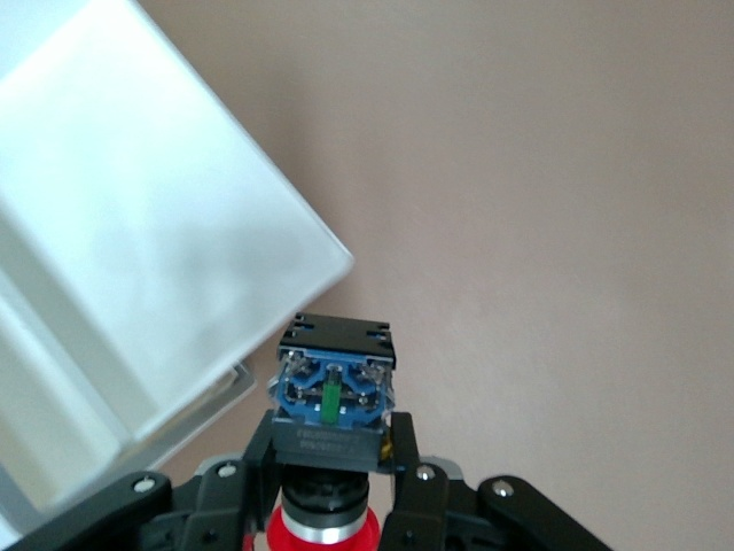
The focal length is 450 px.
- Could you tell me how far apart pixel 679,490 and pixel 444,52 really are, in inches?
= 18.7
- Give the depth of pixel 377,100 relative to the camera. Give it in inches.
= 16.9
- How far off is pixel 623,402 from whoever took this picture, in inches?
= 16.5
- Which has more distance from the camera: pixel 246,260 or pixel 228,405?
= pixel 228,405
